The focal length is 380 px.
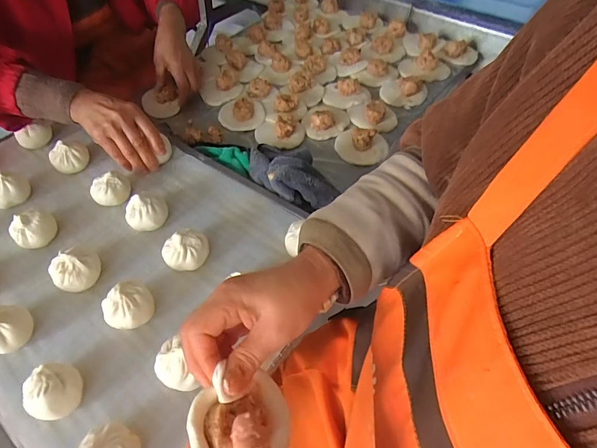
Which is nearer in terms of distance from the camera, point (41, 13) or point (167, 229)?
point (167, 229)

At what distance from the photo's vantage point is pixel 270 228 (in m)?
0.509

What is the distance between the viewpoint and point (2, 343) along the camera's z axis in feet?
1.213

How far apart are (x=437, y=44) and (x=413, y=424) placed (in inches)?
33.35

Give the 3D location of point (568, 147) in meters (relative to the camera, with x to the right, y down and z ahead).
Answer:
(0.122, -0.035, 0.186)

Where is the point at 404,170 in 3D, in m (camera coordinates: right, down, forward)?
(0.093, -0.048, 0.348)

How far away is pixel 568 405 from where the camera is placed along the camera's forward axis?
0.520ft

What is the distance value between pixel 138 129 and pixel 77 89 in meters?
0.105

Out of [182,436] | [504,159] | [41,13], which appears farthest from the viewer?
[41,13]

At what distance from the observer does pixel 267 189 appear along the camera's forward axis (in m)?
0.559

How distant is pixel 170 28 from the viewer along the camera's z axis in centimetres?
67.5

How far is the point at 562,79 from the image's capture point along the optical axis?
0.656 ft

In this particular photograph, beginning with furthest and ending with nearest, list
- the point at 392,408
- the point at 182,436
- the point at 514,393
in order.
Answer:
the point at 182,436, the point at 392,408, the point at 514,393

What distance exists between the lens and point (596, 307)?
0.165 meters

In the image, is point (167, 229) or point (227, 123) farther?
point (227, 123)

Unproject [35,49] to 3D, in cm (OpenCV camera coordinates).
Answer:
(-46.0, -30.6, 61.6)

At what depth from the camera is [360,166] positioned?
65.3cm

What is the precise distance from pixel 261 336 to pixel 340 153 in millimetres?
464

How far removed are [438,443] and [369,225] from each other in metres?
0.156

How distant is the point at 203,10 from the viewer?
131.5 centimetres

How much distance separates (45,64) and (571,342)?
0.813 metres

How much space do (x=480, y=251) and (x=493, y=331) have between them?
45 mm
